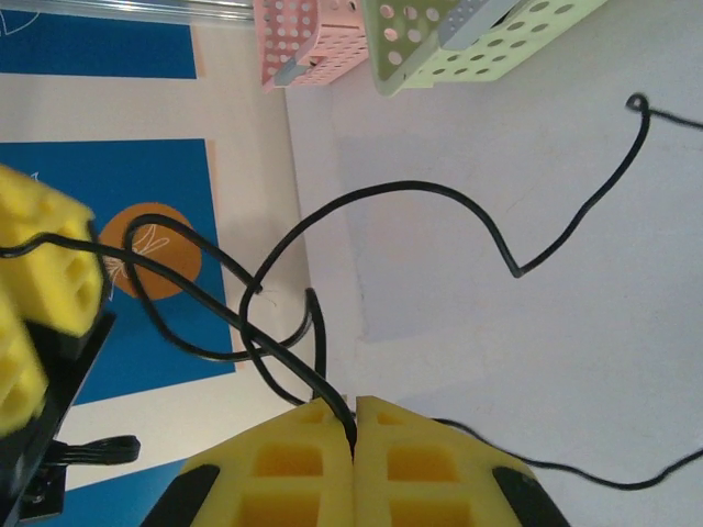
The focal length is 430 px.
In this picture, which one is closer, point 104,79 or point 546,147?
point 546,147

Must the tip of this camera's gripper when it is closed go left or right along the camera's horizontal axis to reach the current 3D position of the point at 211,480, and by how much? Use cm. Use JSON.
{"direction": "left", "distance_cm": 2.1}

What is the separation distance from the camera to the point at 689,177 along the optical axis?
0.591 feet

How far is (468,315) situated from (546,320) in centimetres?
7.7

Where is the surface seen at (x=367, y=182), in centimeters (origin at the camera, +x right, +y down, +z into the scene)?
(2.0, -8.7, 46.7)

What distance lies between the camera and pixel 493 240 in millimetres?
296

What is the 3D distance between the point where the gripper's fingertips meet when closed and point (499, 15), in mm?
165

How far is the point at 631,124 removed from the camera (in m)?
0.200

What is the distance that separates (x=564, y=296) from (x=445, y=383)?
0.157m

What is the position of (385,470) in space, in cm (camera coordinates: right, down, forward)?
(0.5, 3.1, 6.4)

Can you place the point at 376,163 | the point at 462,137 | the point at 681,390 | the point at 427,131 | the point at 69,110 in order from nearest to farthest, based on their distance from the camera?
the point at 681,390, the point at 462,137, the point at 427,131, the point at 376,163, the point at 69,110

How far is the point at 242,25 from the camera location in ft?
2.609

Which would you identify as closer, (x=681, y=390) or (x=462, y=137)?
(x=681, y=390)

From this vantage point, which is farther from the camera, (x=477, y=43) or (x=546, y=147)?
(x=546, y=147)

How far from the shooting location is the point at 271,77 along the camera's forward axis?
1.539 ft

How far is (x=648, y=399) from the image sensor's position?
20.7cm

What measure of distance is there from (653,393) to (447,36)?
0.193m

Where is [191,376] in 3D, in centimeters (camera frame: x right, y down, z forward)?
(-26.3, 18.8, 71.7)

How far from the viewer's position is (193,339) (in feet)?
2.370

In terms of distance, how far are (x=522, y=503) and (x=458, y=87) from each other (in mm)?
304

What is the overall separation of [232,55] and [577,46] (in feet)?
2.322

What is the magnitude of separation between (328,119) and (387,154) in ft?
0.536

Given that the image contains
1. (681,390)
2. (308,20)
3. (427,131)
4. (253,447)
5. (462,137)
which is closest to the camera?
(253,447)

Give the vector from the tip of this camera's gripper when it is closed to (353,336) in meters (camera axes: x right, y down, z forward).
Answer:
(0.004, 0.061, 0.469)

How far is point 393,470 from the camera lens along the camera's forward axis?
0.074m

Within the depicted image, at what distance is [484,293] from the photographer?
0.311 m

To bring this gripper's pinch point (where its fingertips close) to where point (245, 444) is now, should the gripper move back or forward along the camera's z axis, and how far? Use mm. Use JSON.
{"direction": "back", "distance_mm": 24}
